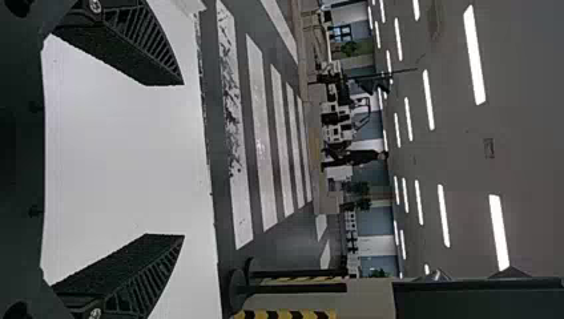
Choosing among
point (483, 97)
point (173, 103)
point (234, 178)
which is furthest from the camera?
point (483, 97)

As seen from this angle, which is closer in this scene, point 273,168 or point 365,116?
point 273,168

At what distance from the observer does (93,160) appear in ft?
1.17

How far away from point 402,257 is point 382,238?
147.4 centimetres

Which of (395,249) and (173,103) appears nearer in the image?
(173,103)

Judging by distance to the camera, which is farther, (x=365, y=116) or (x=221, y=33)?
(x=365, y=116)

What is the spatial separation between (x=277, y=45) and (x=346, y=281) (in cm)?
373.7

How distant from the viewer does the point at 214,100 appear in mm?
2355

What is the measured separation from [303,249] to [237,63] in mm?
3381

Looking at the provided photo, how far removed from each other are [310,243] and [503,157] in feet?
11.78

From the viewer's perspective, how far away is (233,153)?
102.11 inches

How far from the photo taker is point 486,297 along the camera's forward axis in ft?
4.23

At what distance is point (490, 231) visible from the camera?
378.2cm

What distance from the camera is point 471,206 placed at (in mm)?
4353

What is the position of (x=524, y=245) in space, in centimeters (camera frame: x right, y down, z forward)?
(248.6, 91.0, 298.9)

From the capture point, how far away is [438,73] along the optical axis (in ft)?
17.32

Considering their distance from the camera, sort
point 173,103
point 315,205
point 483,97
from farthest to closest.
1. point 315,205
2. point 483,97
3. point 173,103

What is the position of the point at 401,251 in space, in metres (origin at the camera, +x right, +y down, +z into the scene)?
(4.969, 4.071, 12.490)

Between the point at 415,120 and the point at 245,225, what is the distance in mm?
6205

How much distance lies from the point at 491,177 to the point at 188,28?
4.11 metres

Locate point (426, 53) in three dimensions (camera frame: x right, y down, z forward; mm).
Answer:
(2874, -2152, 5904)

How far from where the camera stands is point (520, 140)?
2.88m

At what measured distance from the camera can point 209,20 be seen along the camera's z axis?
240.9 cm
